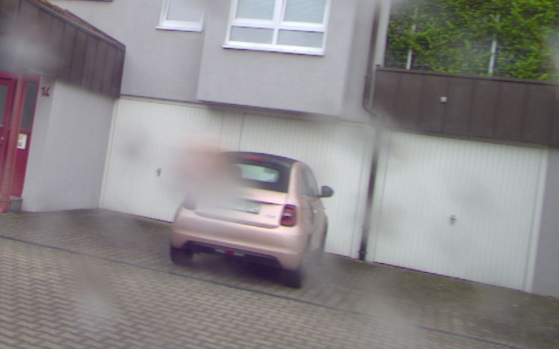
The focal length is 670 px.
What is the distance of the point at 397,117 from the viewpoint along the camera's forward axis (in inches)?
477

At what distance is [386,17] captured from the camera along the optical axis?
1232cm

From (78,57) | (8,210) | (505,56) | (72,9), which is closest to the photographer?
(8,210)

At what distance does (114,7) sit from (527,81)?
25.4ft

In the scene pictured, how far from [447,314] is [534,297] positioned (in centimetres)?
356

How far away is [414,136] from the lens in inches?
482

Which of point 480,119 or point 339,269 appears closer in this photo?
point 339,269

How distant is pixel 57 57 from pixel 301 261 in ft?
18.7

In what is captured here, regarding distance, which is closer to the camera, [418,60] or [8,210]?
[8,210]

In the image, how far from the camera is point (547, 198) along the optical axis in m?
11.7

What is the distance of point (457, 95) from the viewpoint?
1193cm

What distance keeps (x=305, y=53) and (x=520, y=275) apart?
4913 mm

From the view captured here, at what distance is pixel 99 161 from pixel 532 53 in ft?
26.5

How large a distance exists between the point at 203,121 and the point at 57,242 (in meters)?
4.98

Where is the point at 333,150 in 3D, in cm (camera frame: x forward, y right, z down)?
(1252, 91, -42)

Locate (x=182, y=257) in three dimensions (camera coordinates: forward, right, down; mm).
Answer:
(8197, -1208, 984)

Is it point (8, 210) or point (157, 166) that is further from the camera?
point (157, 166)

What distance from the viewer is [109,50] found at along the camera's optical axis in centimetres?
1271

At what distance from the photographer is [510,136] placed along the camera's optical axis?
38.6ft

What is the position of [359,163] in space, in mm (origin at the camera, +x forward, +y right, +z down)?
(12408, 1335, -204)

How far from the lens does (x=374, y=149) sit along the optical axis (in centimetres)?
1233

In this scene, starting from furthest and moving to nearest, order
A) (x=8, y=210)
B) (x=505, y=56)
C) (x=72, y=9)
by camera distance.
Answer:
(x=72, y=9) → (x=505, y=56) → (x=8, y=210)

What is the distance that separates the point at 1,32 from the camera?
1251 cm
